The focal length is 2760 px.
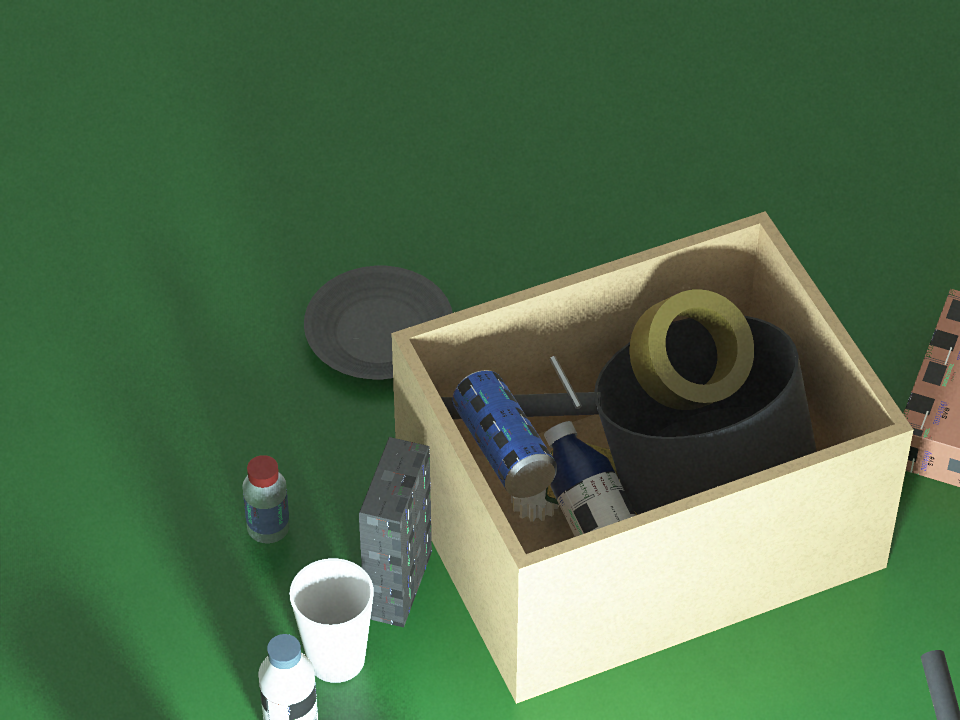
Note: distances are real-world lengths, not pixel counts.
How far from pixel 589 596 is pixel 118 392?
0.608m

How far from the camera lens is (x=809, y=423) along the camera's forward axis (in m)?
2.659

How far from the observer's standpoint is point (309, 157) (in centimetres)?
308.1

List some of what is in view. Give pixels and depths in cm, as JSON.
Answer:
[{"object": "bottle", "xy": [287, 682], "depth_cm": 250.9}, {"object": "box", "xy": [397, 529], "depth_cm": 255.4}]

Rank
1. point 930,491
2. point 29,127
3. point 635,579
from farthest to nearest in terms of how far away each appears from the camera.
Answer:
point 29,127 → point 930,491 → point 635,579

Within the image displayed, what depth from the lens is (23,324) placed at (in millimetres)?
2924

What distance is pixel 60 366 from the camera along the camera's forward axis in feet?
9.472

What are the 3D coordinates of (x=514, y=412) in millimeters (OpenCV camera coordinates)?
(32, 49, 2589)

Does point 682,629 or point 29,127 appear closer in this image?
point 682,629

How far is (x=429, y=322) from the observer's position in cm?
263.7

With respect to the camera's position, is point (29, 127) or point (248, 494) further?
point (29, 127)

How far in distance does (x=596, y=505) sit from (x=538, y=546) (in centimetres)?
12.0

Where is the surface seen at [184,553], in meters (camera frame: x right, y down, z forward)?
(-0.293, 0.192, 2.733)

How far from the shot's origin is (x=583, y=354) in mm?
2758

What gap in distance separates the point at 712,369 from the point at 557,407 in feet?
0.620

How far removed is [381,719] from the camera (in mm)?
2610

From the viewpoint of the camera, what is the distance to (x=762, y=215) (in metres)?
2.726

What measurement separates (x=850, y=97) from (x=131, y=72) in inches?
32.45
